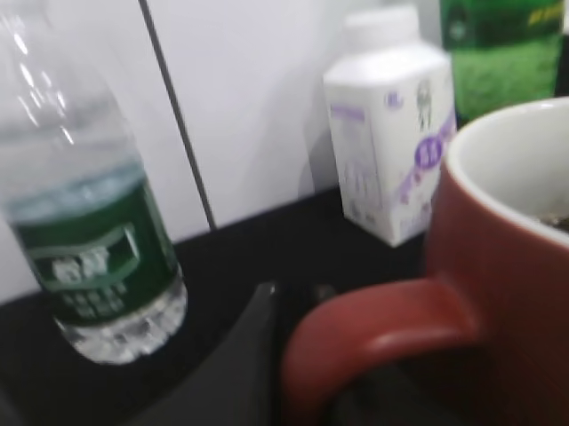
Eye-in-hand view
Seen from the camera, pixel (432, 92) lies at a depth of 0.22 m.
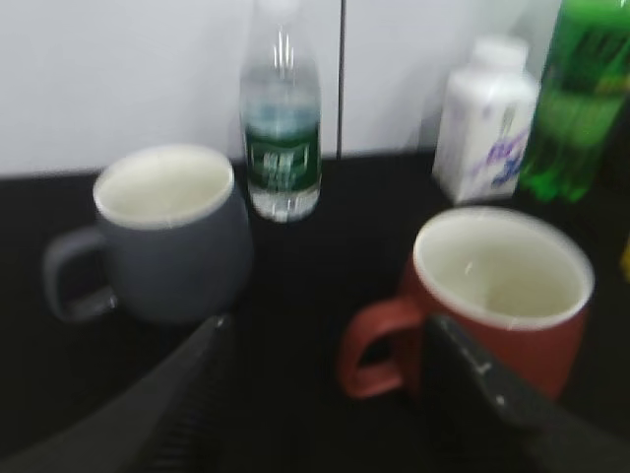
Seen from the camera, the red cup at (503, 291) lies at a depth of 0.26 m.
